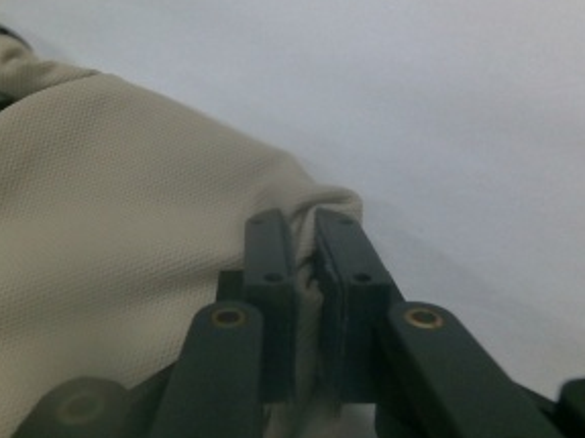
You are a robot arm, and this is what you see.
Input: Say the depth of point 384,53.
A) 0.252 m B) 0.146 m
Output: B)
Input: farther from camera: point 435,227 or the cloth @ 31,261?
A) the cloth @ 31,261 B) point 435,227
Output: B)
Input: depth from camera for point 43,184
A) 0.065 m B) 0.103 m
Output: B)
